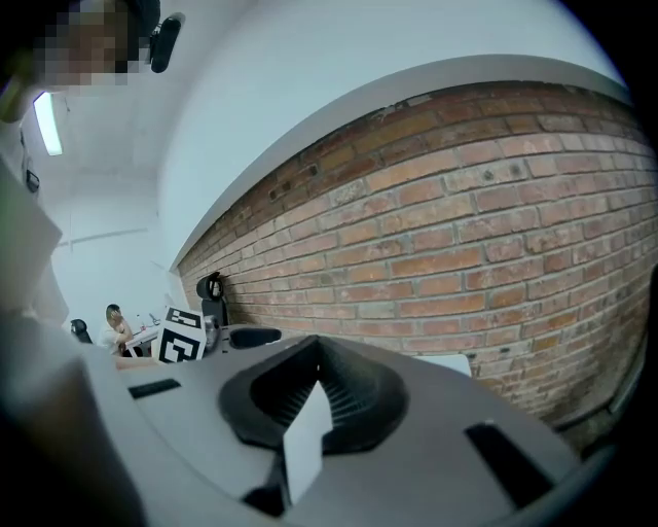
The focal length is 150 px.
Query: Could you tell me how far apart the point at x=457, y=240 and the point at x=464, y=233 really are in mm?
Result: 24 millimeters.
Query: Could you tell me how far apart the point at x=363, y=227 and the point at x=405, y=205 really are in mm?
Result: 122 millimeters.
Query: Could you tell me how far apart the point at x=408, y=238 and the point at x=388, y=136 really are in mm?
Result: 269 millimeters.
Query: Along the viewing direction, how far away is the point at x=405, y=205 in mm?
Result: 343 millimeters.
Query: I want to know how far the point at x=464, y=233 is from the camera. I need it in mm.
Result: 287 millimeters.
Query: Along the viewing direction, how far away is the point at x=363, y=227 in mm?
Result: 408 millimeters.
